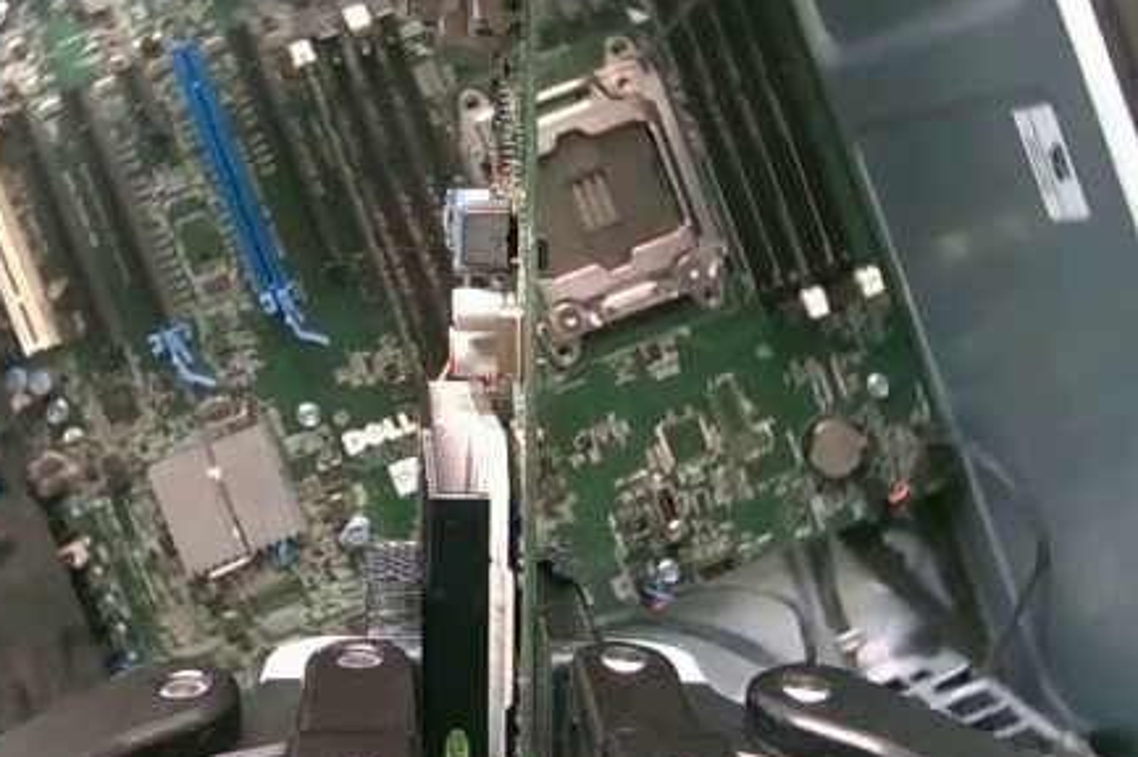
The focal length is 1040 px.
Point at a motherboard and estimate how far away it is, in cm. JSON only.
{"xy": [182, 153], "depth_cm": 36.3}
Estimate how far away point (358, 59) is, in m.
0.360
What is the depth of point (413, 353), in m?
0.364
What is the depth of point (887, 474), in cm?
37.2
